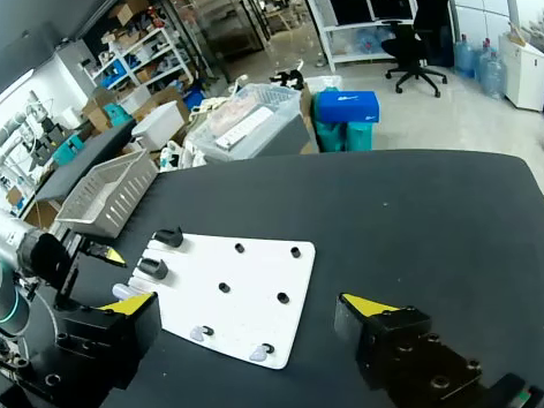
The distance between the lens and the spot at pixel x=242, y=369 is 22.6 centimeters.
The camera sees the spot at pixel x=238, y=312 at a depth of 26.9 centimeters.
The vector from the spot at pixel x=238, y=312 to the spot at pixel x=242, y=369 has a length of 7.0 centimeters.
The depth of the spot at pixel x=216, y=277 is 31.3 centimeters.
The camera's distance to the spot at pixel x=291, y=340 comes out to 22.8 centimeters.
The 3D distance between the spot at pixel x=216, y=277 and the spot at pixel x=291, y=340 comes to 13.7 centimeters.
